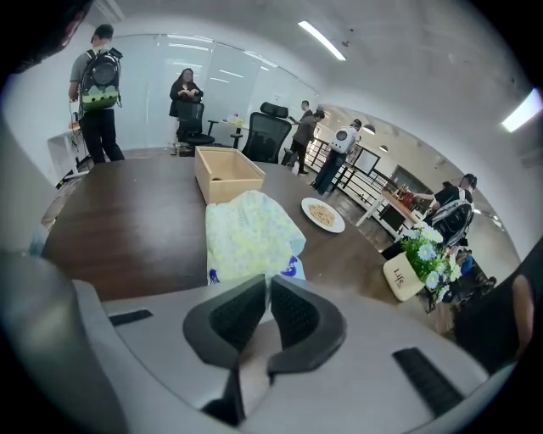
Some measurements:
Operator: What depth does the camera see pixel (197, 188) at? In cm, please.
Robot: about 28.9 centimetres
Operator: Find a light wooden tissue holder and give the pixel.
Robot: (228, 174)
